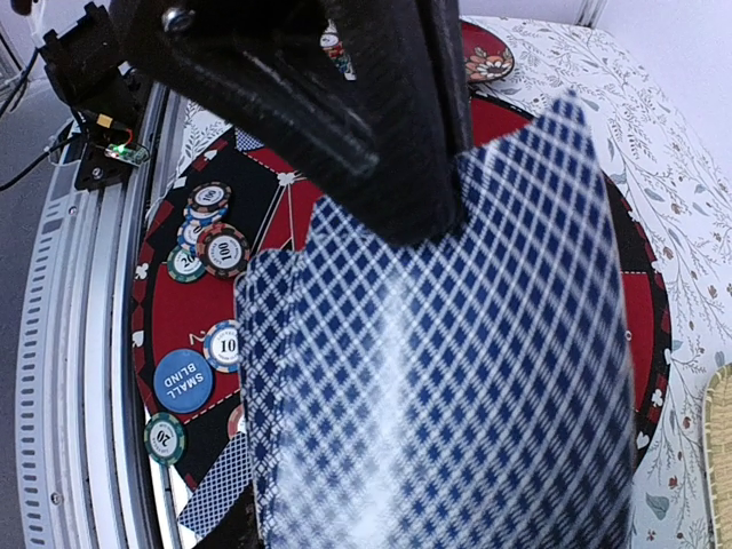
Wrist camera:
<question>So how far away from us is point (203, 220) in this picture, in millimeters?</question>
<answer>Looks like 303 mm.</answer>
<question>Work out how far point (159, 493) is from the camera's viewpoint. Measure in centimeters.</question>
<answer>Roughly 23.6 cm.</answer>
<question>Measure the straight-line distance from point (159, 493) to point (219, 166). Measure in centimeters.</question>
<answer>approx 29.2 cm</answer>
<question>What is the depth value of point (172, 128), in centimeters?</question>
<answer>Estimated at 37.1 cm.</answer>
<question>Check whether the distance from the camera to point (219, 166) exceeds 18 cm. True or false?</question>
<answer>True.</answer>
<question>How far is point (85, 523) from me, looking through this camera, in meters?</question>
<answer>0.202 m, roughly.</answer>
